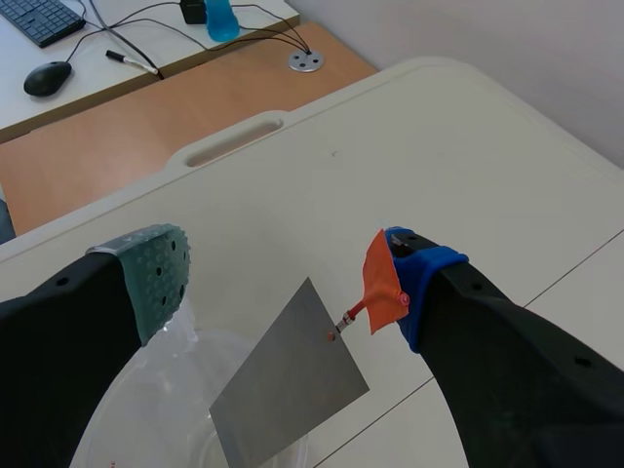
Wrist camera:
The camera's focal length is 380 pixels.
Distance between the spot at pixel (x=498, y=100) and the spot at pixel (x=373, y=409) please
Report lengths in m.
roughly 0.322 meters

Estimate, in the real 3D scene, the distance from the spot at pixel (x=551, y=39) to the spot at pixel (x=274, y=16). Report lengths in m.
roughly 0.611 meters

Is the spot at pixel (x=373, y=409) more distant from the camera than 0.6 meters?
no

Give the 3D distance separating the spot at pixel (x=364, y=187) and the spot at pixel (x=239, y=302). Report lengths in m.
roughly 0.143 meters

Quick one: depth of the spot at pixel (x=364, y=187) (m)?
roughly 0.332 meters

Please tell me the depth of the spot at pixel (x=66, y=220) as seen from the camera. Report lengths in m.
roughly 0.317 meters

